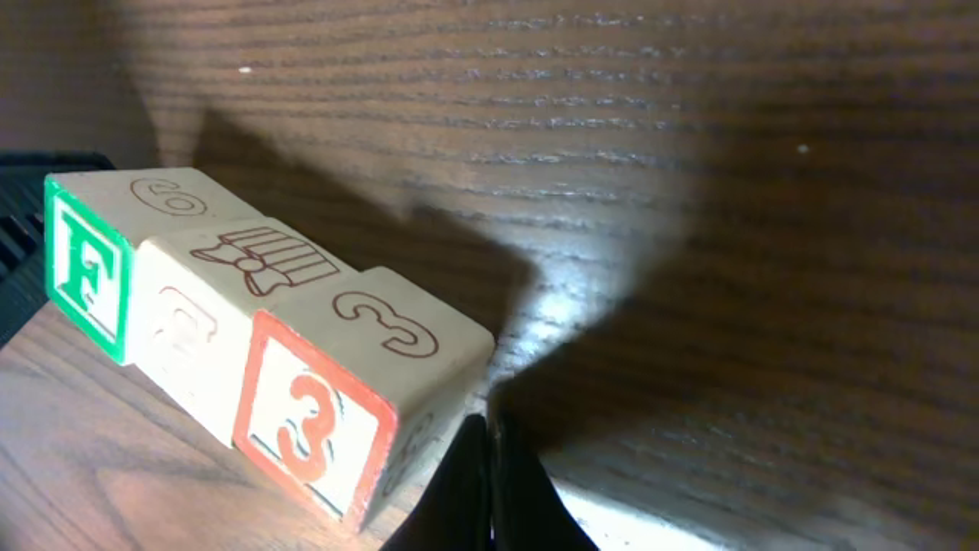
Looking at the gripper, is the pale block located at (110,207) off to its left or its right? left
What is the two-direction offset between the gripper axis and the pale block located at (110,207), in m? 0.072 m to the left, 0.043 m up
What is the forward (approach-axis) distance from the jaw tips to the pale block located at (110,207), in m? 0.019 m
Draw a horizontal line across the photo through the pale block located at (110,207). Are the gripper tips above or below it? below
